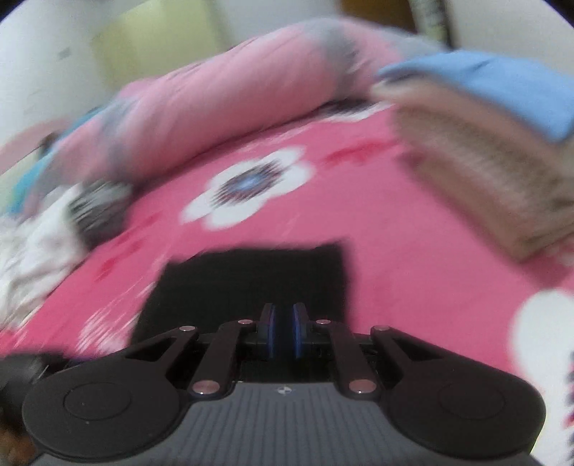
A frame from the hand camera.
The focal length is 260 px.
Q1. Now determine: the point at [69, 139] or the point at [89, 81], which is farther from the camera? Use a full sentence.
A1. Of the point at [69, 139] and the point at [89, 81], the one with the larger depth is the point at [89, 81].

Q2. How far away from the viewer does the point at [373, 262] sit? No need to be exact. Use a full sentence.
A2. In this image, the depth of the point at [373, 262] is roughly 26 centimetres.

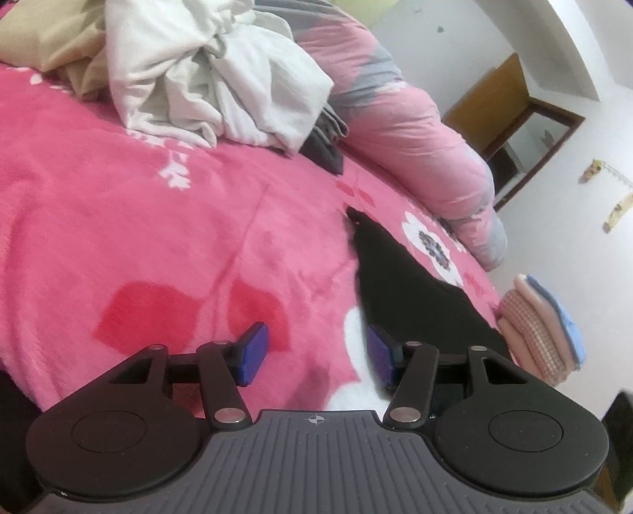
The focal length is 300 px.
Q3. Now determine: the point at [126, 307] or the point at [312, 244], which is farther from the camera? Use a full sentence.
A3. Of the point at [126, 307] and the point at [312, 244], the one with the larger depth is the point at [312, 244].

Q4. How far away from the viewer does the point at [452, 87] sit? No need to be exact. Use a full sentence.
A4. In this image, the depth of the point at [452, 87] is roughly 222 centimetres.

